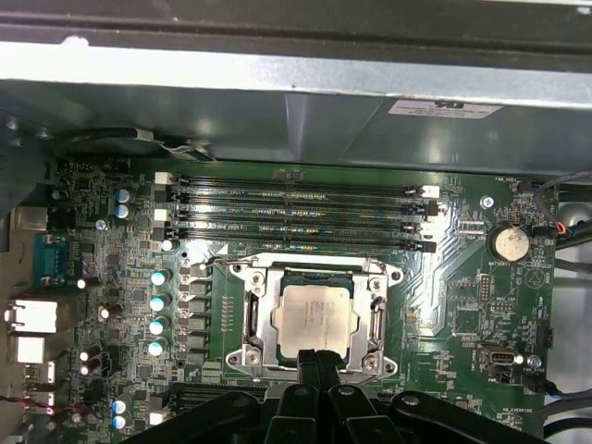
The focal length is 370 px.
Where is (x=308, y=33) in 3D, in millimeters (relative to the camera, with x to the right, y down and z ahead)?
(3, -35, 67)

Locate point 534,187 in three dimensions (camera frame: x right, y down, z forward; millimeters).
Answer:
(142, -23, 215)

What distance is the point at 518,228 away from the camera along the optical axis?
210 mm

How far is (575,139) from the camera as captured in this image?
131mm

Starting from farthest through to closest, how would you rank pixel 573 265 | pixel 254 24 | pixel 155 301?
pixel 573 265
pixel 155 301
pixel 254 24

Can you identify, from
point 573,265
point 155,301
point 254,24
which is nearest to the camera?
point 254,24

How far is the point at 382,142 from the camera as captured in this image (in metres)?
0.155

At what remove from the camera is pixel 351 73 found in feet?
0.223

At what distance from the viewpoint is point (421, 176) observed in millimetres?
216

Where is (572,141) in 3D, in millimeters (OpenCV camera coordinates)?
(102, -31, 133)

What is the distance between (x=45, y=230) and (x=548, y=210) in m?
0.295

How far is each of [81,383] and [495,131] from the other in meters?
0.254

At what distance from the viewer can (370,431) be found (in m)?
0.087

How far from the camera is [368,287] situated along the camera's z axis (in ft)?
0.698

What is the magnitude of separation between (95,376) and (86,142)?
0.461 ft

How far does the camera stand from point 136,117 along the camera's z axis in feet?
0.494

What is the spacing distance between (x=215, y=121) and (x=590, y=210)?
0.785 ft

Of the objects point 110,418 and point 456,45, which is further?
point 110,418

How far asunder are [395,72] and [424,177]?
159mm

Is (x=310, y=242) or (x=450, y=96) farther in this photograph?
(x=310, y=242)

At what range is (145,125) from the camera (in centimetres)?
16.2

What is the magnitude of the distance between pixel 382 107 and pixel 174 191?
0.134 meters
